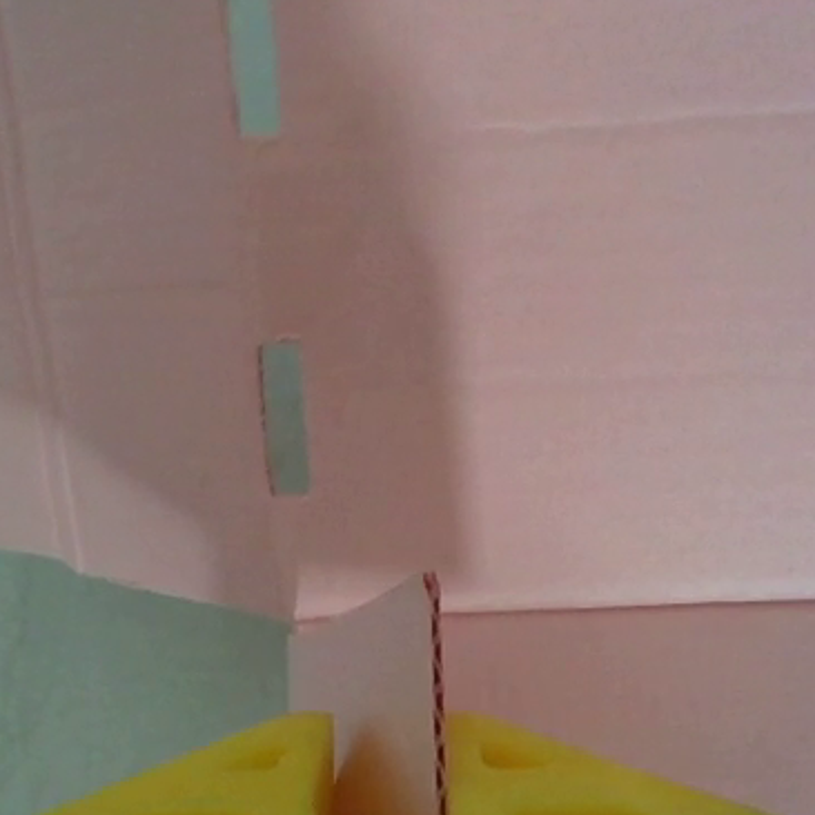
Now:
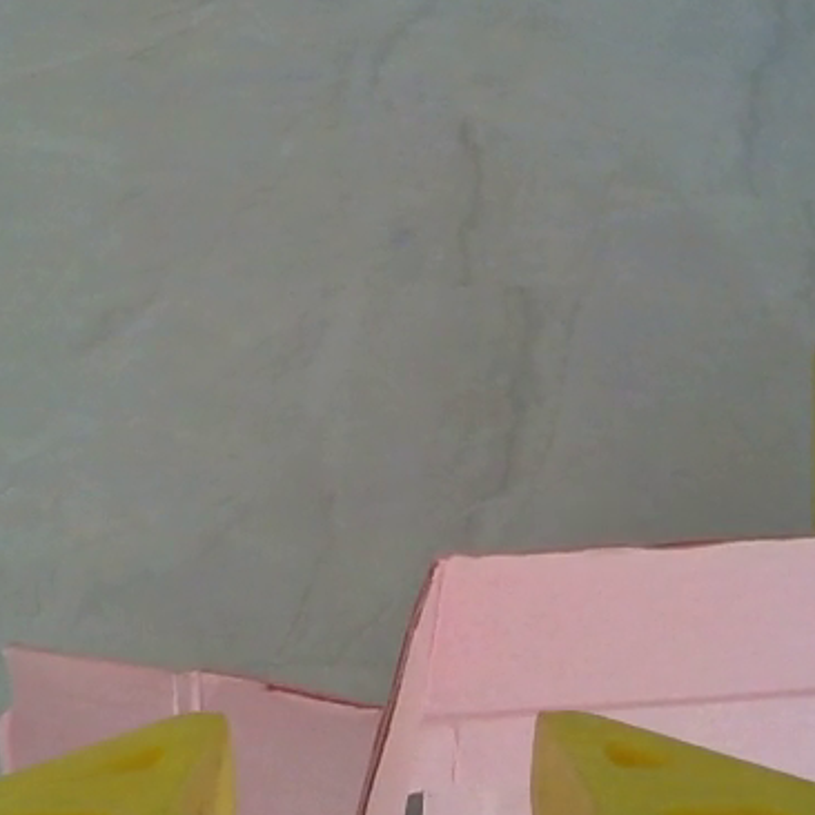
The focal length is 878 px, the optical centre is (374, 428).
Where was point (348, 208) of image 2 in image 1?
out of view
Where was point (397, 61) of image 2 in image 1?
out of view
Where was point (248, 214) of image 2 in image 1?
out of view
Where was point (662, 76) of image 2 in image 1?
out of view
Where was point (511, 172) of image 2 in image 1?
out of view
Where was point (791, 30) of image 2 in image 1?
out of view
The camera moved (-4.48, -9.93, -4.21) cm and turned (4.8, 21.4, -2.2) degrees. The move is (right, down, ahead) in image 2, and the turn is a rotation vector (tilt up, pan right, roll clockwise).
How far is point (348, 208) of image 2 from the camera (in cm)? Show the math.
In image 1: out of view, so can't triangulate
Depth by eye ~ 35.8 cm
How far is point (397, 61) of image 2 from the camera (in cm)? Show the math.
In image 1: out of view, so can't triangulate
Depth by eye ~ 41.1 cm
